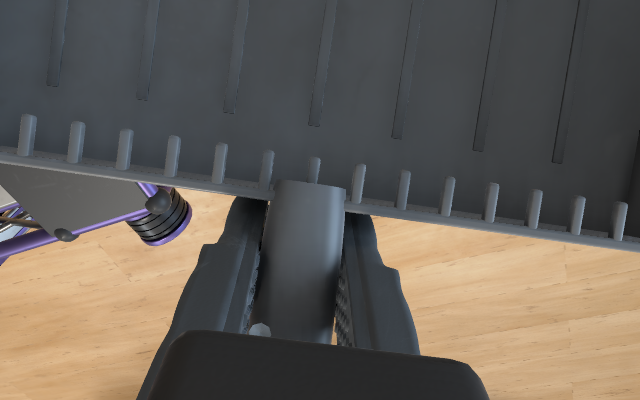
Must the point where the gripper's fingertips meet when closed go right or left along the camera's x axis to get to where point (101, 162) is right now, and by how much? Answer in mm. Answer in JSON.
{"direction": "left", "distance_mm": 60}

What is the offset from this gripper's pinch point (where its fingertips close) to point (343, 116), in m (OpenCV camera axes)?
(0.015, -0.037, 0.009)

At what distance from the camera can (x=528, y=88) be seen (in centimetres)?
18.1

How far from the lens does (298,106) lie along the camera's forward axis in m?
0.177

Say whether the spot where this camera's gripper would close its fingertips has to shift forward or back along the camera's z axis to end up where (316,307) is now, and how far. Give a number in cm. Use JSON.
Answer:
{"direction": "back", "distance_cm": 3.9}

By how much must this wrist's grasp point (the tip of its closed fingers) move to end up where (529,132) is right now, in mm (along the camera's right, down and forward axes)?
(83, -32, 14)

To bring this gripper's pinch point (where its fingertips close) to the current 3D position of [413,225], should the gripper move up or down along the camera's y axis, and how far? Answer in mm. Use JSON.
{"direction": "down", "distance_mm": 62}

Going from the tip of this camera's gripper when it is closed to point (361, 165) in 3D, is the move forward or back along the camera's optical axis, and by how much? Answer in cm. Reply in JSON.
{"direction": "back", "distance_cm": 3.4}

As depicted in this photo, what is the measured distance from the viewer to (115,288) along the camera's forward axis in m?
1.595

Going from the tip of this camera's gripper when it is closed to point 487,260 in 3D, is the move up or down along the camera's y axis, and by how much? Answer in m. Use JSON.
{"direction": "down", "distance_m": 0.168}

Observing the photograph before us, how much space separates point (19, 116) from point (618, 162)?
0.703 feet

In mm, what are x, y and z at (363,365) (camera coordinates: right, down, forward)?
(4, 16, 47)

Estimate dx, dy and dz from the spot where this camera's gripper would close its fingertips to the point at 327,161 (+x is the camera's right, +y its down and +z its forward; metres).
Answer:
(0.009, -0.022, 0.010)

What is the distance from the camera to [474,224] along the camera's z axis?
13.7 cm

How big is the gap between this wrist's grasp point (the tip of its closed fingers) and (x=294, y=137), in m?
0.031

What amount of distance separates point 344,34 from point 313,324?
10.2 centimetres

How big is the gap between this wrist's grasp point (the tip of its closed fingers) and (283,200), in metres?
0.039

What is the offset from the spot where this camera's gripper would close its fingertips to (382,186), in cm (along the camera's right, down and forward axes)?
(2.9, -1.3, 1.2)

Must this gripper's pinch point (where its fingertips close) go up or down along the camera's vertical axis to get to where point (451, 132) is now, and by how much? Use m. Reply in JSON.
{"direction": "up", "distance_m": 0.032}

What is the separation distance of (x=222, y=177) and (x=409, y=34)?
0.089 metres
